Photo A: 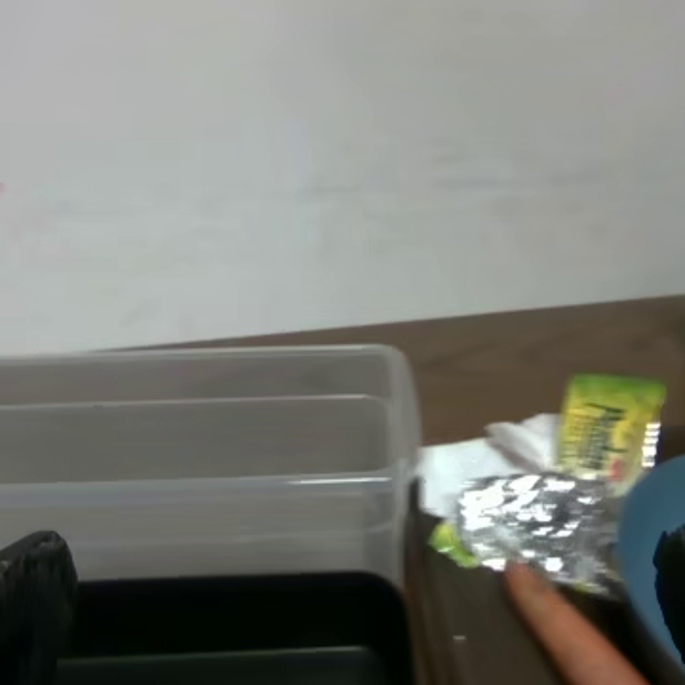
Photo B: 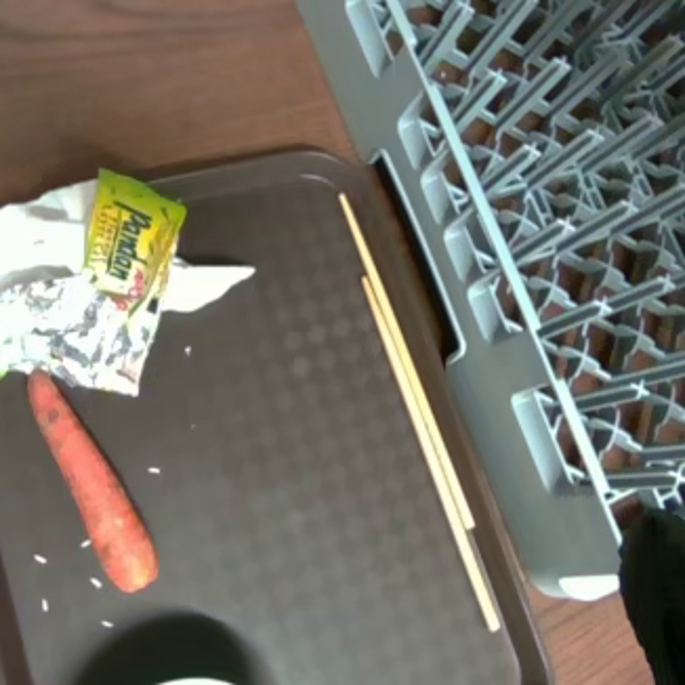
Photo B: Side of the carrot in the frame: left.
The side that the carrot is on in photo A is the right.
